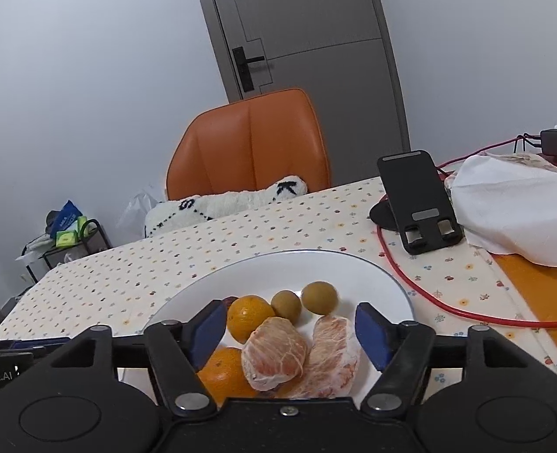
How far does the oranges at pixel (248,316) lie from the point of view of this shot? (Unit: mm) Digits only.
227
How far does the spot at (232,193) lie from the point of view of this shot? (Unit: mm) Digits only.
778
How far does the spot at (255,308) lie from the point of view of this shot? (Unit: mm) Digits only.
230
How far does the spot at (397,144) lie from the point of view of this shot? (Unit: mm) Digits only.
1668
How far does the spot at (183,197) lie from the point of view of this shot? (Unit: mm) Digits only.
848
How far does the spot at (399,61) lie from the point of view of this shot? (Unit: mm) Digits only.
1396
